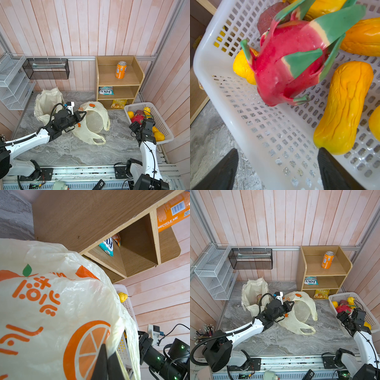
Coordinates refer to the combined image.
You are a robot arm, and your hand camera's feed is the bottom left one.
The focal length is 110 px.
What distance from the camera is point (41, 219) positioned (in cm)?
35.6

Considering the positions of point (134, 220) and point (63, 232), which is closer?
point (134, 220)

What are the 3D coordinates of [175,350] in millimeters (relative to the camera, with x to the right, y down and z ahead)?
(255, 195, 307)

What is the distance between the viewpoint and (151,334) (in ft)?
1.276

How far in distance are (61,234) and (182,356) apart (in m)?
0.477

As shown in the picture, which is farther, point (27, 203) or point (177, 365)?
point (27, 203)

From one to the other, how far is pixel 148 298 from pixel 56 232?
0.578 meters

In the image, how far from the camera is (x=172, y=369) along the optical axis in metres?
0.296

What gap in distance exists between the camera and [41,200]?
0.366 m

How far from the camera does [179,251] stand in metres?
0.382

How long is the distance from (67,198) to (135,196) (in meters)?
0.189

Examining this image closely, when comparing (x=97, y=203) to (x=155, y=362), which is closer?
(x=97, y=203)

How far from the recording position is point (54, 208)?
1.056 ft

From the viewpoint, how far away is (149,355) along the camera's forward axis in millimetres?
339

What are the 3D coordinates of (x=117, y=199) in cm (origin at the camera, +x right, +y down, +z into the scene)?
(4.3, -15.1, 20.4)

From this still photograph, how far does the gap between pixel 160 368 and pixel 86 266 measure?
373mm

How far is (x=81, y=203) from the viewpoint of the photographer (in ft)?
0.849
